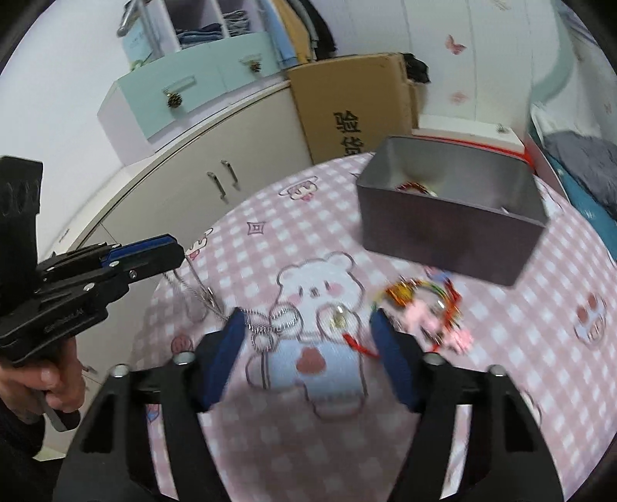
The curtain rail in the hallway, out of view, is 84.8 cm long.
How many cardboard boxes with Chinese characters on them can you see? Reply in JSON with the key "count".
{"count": 1}
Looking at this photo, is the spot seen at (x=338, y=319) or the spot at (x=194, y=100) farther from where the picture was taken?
the spot at (x=194, y=100)
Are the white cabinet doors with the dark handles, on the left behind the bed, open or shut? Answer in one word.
Shut
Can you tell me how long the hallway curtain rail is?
The hallway curtain rail is 84.8 cm long.
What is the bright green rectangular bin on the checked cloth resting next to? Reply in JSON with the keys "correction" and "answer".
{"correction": "The rectangular bin is dark grey, not bright green.", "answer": "It is next to a small pile of colourful bracelets or hair ties."}
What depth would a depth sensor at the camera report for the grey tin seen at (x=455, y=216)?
0.129 metres
